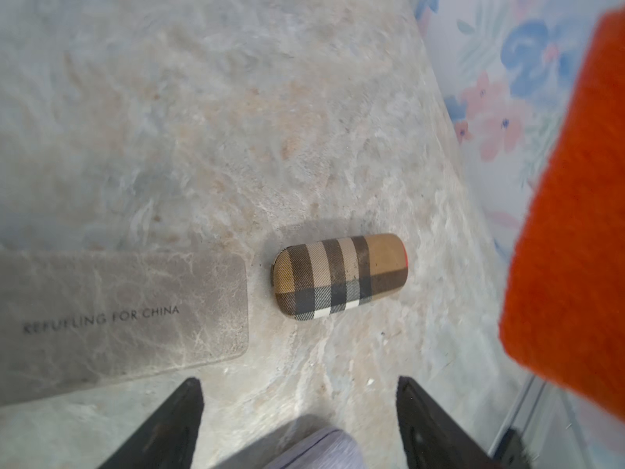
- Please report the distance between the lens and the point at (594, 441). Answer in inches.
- Approximately 20.0 inches
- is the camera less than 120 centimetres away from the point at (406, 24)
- Yes
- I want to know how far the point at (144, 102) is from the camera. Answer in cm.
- Approximately 20.5 centimetres
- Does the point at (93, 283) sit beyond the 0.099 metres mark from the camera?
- Yes
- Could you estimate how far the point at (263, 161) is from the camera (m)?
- Approximately 0.253 metres
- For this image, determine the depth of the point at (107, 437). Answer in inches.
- Approximately 5.9 inches
